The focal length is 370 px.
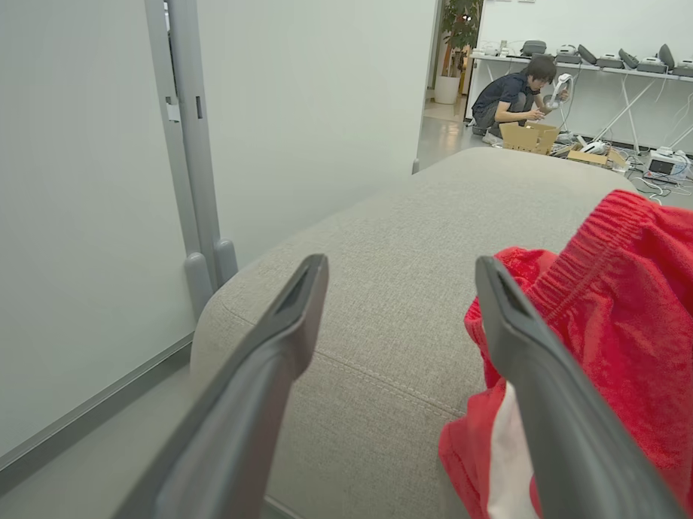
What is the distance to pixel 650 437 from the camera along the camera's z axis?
114 millimetres

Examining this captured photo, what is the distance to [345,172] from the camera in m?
1.02

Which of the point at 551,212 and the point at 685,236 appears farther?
the point at 551,212

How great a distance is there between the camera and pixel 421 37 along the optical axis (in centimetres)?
115.1

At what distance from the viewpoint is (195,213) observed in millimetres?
671

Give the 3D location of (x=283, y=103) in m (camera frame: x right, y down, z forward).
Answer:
(-0.126, -0.319, 0.755)

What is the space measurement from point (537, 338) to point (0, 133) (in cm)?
56.0

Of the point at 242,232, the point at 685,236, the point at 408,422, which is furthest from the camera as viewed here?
the point at 242,232

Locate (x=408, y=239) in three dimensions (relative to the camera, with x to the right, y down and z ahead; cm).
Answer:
(8.2, -2.6, 47.5)

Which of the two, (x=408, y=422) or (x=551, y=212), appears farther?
(x=551, y=212)

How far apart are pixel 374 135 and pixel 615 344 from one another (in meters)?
1.05

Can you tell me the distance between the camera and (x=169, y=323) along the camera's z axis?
0.69 metres

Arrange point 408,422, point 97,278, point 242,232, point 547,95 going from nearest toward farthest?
point 408,422, point 97,278, point 242,232, point 547,95

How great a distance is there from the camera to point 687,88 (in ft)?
7.41

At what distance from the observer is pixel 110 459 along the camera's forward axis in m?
0.59

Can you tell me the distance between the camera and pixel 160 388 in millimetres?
712

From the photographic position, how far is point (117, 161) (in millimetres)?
533

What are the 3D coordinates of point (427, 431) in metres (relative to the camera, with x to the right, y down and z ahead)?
(0.065, 0.138, 0.291)

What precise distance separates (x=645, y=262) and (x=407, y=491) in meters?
0.27

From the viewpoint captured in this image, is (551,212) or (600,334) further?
(551,212)

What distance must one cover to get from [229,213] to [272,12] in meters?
0.38

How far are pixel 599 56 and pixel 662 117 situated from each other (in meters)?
0.68

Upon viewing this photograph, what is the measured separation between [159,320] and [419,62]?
43.07 inches
